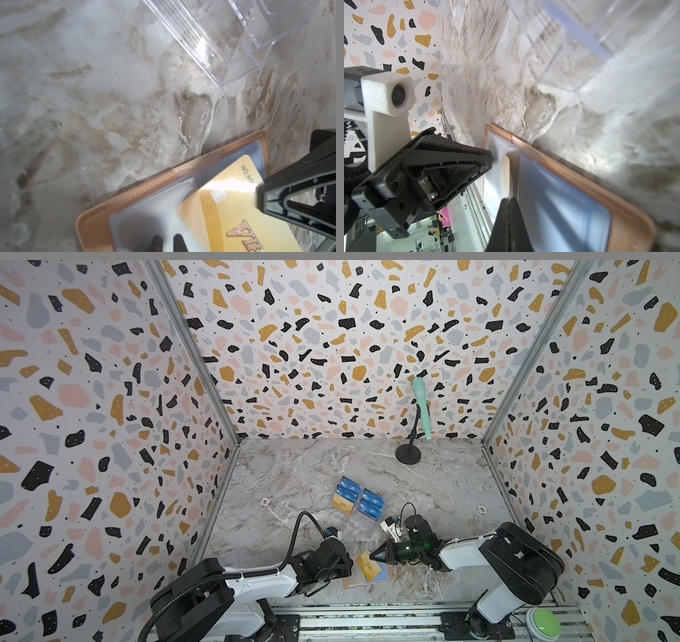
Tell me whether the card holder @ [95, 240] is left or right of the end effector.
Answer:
left
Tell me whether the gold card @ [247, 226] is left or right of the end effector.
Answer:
right
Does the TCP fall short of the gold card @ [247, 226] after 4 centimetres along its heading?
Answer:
Nope.
